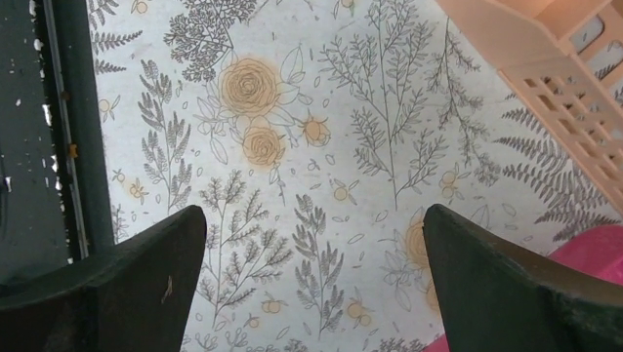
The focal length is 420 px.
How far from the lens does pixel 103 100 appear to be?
0.29m

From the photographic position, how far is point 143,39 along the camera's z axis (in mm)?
287

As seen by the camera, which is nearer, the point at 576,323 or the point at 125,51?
the point at 576,323

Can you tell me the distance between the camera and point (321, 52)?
11.22 inches

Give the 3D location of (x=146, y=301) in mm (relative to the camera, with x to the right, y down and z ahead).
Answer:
(-38, 29, 99)

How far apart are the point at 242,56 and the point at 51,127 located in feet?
0.48

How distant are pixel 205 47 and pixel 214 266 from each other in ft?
0.52

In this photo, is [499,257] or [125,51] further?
[125,51]

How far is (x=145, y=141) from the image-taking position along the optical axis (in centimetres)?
29.9

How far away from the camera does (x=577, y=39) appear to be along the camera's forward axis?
0.28m

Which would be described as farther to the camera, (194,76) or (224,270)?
(224,270)

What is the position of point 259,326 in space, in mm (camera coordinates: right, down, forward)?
(-39, 113, 320)

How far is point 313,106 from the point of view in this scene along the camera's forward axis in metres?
0.29

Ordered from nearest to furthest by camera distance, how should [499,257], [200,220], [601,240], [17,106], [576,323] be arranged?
1. [576,323]
2. [499,257]
3. [200,220]
4. [601,240]
5. [17,106]

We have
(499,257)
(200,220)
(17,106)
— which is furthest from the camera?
(17,106)

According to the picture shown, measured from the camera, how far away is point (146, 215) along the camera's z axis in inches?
12.14

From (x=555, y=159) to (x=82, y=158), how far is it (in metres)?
0.34

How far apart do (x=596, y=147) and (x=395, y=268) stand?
0.15 m

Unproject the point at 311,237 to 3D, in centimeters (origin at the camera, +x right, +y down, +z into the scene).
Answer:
(0.0, 4.4, 30.7)

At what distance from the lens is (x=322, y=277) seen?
1.025 feet

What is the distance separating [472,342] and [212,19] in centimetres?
25.5

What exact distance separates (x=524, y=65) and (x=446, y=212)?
0.16 meters

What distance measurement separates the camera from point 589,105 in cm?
23.2
